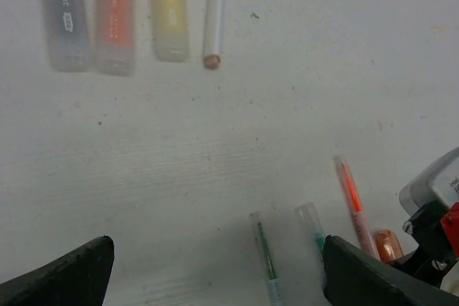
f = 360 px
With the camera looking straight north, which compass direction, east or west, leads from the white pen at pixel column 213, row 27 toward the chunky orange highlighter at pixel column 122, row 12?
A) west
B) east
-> A
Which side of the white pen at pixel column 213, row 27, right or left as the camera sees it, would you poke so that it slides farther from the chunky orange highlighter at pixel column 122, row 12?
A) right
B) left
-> B
